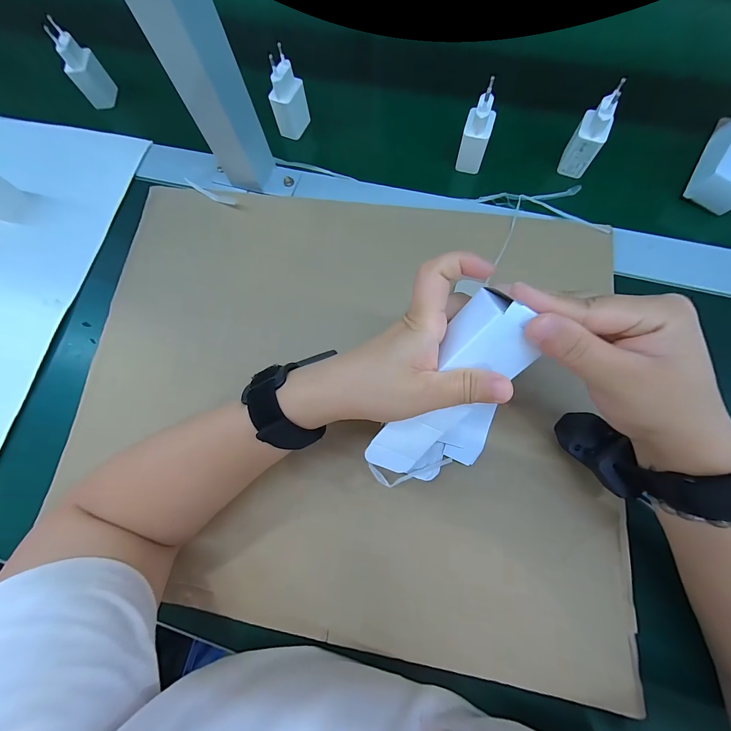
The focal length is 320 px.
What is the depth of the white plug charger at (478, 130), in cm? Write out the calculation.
Edges: (493, 75), (464, 173)
Real span: about 10.8 cm
Span in the image = sqrt((493 - 464)^2 + (173 - 75)^2) = 102 px
Distance = focal length * real span / span in the image = 320 * 10.8 / 102 = 33.9 cm
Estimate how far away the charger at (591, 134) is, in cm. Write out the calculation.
Edges: (625, 77), (567, 177)
Real span: about 11.9 cm
Span in the image = sqrt((625 - 567)^2 + (177 - 77)^2) = 116 px
Distance = focal length * real span / span in the image = 320 * 11.9 / 116 = 32.8 cm
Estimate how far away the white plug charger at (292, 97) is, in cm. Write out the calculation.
Edges: (277, 42), (302, 134)
Real span: about 10.9 cm
Span in the image = sqrt((302 - 277)^2 + (134 - 42)^2) = 95 px
Distance = focal length * real span / span in the image = 320 * 10.9 / 95 = 36.7 cm
